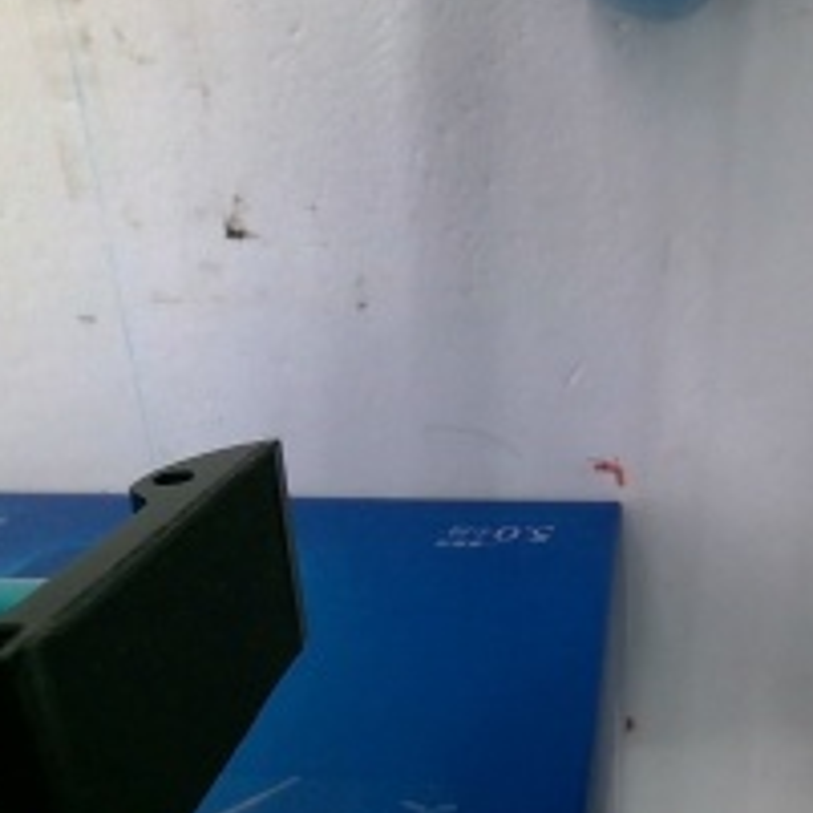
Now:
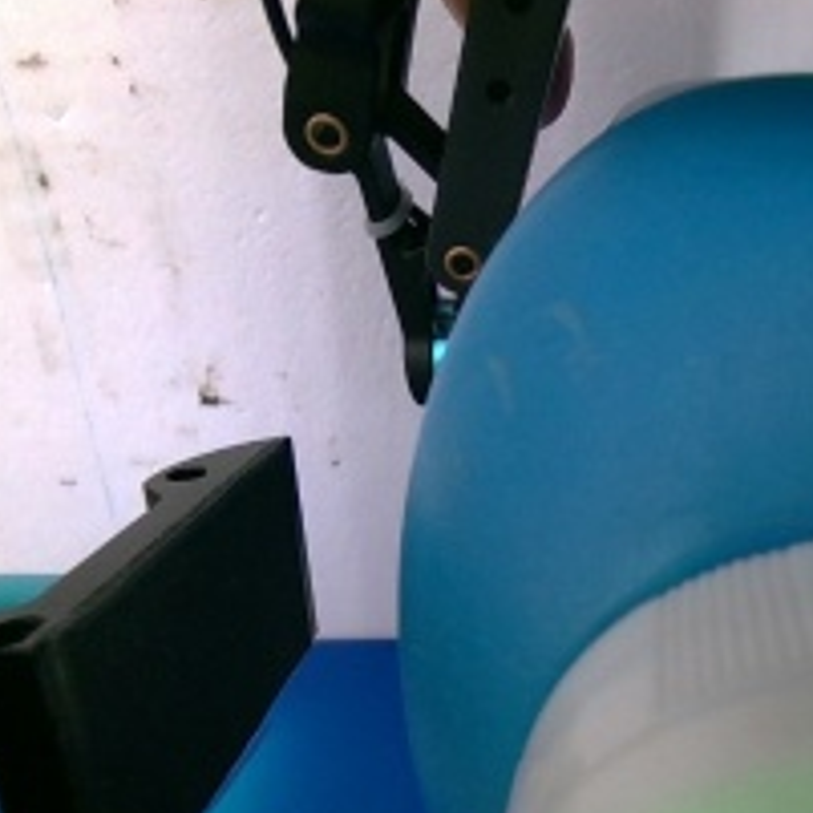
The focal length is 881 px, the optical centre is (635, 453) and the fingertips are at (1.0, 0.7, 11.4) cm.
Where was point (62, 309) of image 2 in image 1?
[88, 130]
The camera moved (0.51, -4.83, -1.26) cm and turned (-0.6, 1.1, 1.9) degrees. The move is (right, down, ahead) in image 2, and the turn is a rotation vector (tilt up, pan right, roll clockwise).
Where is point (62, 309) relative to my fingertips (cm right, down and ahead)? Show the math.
Match in image 1: (88, 130)
Lens distortion: small
Corrected for the turn = (88, 130) rotated by (0.6, -1.1, -1.9) degrees = (51, 134)
Shift in y = 134 - 309 = -175 px
Pixels from centre = 134 - 453 = -319 px
Depth = (focal length * move down - pixels from centre * move ahead) / shift = (881 * (-4.83) - (-319) * (-1.26)) / (-175) = (-4255.23 - 401.94) / (-175) = -4657.17 / (-175) = 26.6 cm
Right of the camera: about -17.5 cm
Down from the camera: about -4.4 cm
Offset = (right, down, depth) - fingertips = (-17.5, -4.4, 26.6) - (1.0, 0.7, 11.4) = (-18.5, -5.1, 15.2) cm
Between the fingers? no
